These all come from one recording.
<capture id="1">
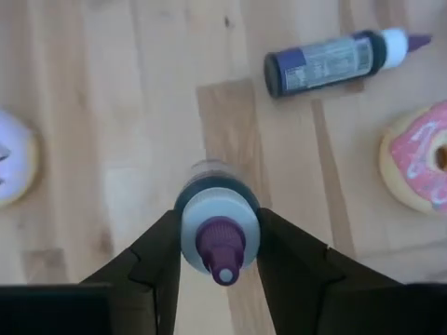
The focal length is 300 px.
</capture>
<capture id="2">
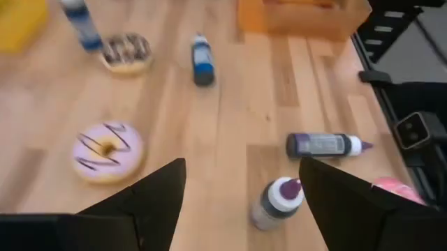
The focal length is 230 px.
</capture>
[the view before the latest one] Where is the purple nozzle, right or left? Right
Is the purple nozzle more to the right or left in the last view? Right
